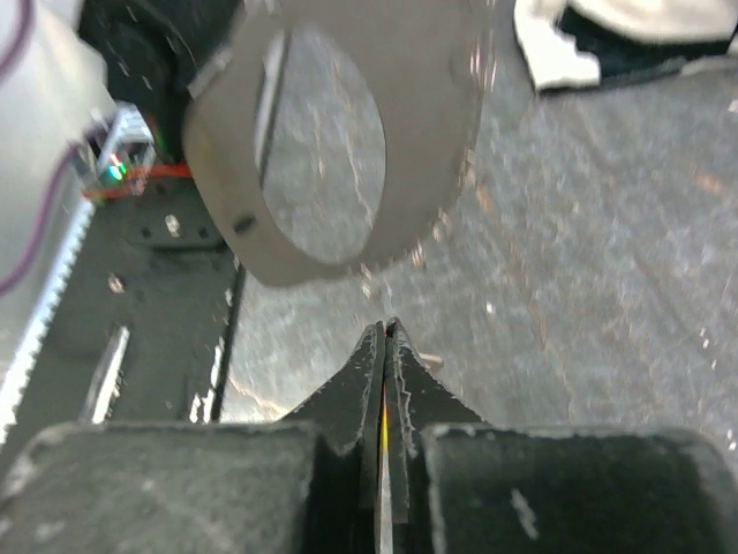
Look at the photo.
Input: I want to know how far the spot at (185, 244) is from the camera. A rough figure will do. Say it as you would aloud.
Output: three hundred forty-two millimetres
Input: At what distance from the camera does the spot at (604, 305) appear? A rough figure will do. Say it as you would aloud.
Output: three hundred ten millimetres
Input: For this photo, is the spot at (8, 136) or the spot at (118, 272) closer to the camera?
Output: the spot at (118, 272)
Input: How far does the spot at (306, 347) lie from the point of view of this shot? A rough figure will do. Say it as you would aloud.
Output: three hundred eight millimetres
Input: What's the depth of the spot at (648, 100) in this frame? A rough figure will do. Say it as you would aloud.
Output: four hundred two millimetres
Input: what depth is the spot at (163, 365) at
A rough figure will do. Say it as you would aloud.
Output: three hundred five millimetres
